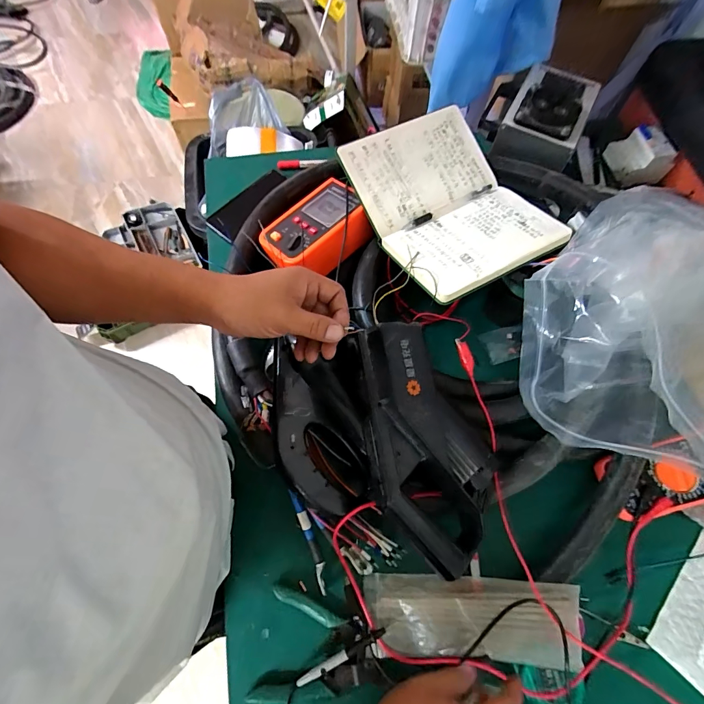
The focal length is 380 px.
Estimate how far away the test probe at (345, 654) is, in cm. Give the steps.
Endpoints: (301, 687), (383, 628)
Actual span ≈ 10.5 cm
Apparent span = sqrt((383 - 301)^2 + (687 - 628)^2) = 101 px
Distance from the camera = focal length * actual span / apparent span = 380 * 10.5 / 101 = 39.5 cm
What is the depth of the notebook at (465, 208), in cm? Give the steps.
Endpoints: (414, 119), (494, 280)
Actual span ≈ 25.2 cm
Apparent span = sqrt((494 - 414)^2 + (280 - 119)^2) = 180 px
Distance from the camera = focal length * actual span / apparent span = 380 * 25.2 / 180 = 53.2 cm
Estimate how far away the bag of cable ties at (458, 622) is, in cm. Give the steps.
Endpoints: (368, 611), (580, 629)
Actual span ≈ 22.5 cm
Apparent span = sqrt((580 - 368)^2 + (629 - 611)^2) = 213 px
Distance from the camera = focal length * actual span / apparent span = 380 * 22.5 / 213 = 40.1 cm
